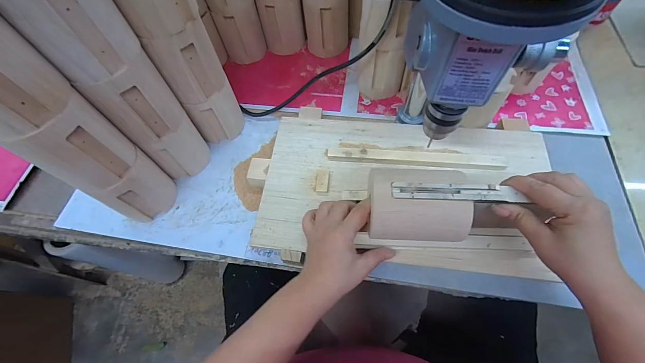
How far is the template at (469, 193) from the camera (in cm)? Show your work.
Edges: (391, 190), (523, 194)
Actual span ~ 13.3 cm
Span in pixels = sqrt((523 - 391)**2 + (194 - 190)**2) = 132 px
Focal length ~ 290 px
Distance = focal length * actual span / span in pixels = 290 * 13.3 / 132 = 29.2 cm
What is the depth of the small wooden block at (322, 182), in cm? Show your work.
Edges: (322, 170), (321, 192)
Actual span ~ 3.1 cm
Span in pixels = sqrt((322 - 321)**2 + (192 - 170)**2) = 22 px
Distance = focal length * actual span / span in pixels = 290 * 3.1 / 22 = 40.9 cm
